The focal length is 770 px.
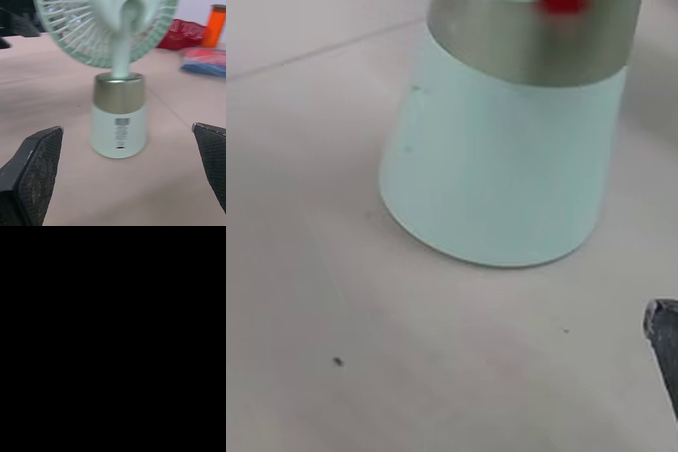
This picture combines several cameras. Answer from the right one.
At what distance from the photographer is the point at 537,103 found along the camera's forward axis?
9.05 inches

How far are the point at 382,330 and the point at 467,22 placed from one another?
0.09m

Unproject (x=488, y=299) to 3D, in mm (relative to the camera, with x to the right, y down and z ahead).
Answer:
(11, 24, 247)

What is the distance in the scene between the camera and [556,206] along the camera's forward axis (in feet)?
0.83

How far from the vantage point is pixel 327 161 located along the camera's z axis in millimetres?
287

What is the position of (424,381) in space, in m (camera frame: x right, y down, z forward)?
(-0.008, 0.044, 0.217)

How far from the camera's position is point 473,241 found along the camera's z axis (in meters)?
0.25

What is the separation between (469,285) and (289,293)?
0.06 meters

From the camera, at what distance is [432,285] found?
0.811 feet

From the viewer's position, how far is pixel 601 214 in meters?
0.29

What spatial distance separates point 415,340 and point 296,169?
0.09 metres

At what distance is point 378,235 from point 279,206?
3.6 centimetres

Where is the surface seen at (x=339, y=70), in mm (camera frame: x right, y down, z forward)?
(-50, -67, 337)

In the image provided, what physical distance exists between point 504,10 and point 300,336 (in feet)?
0.35

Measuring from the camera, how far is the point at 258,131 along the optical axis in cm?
29.5

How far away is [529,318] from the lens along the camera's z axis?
0.24 meters

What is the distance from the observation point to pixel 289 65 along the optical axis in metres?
0.33
